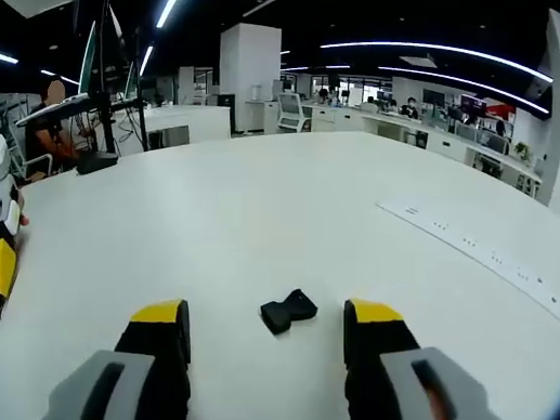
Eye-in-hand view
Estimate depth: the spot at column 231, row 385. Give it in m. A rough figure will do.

0.08 m.

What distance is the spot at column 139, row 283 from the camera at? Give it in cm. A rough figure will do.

13 cm.

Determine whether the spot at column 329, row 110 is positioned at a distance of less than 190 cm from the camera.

No.

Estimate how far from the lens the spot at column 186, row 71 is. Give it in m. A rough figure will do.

4.58 m.

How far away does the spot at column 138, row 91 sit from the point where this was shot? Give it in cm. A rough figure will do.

116 cm.

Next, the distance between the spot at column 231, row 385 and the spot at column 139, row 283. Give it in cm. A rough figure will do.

10 cm.

